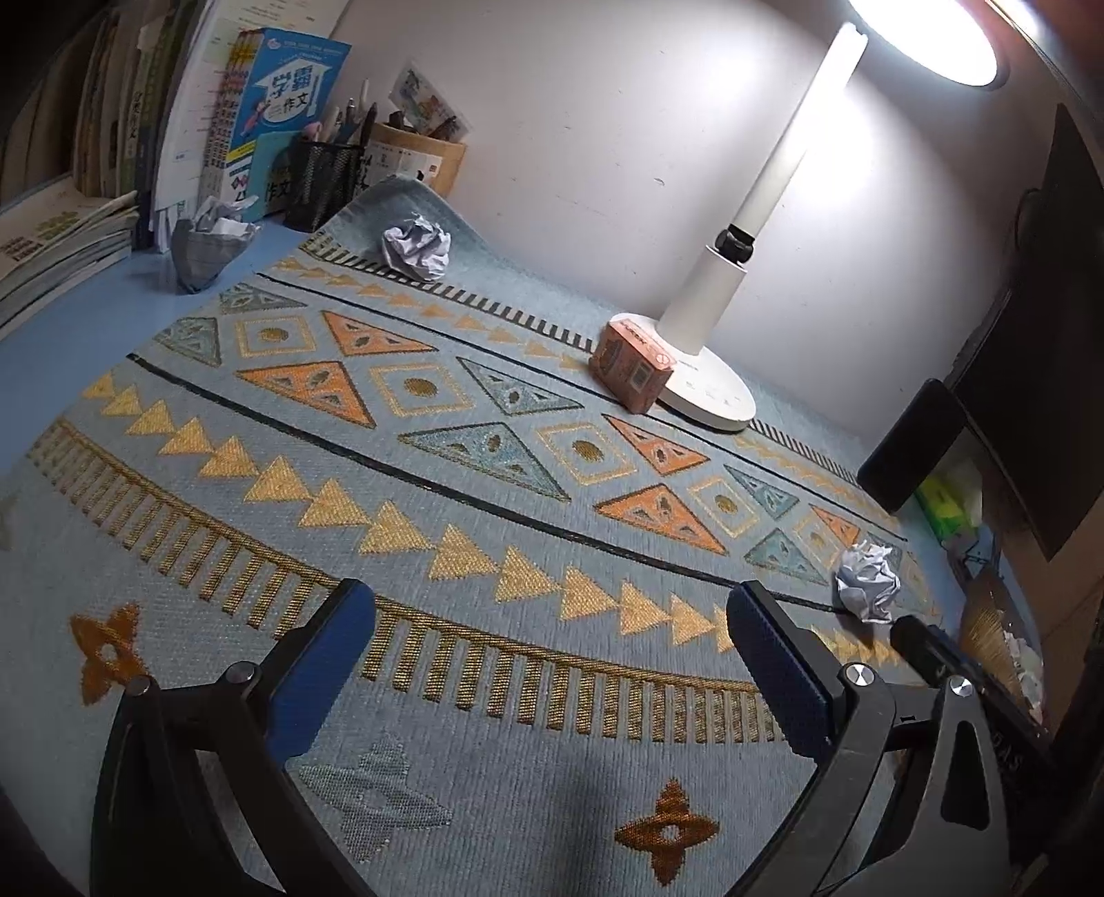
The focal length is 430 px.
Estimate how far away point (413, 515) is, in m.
0.161
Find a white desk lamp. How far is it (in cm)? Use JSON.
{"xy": [718, 272], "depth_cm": 32.1}
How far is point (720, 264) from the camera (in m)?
0.316
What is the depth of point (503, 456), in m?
0.206
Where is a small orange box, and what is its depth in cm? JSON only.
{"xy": [630, 362], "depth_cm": 27.5}
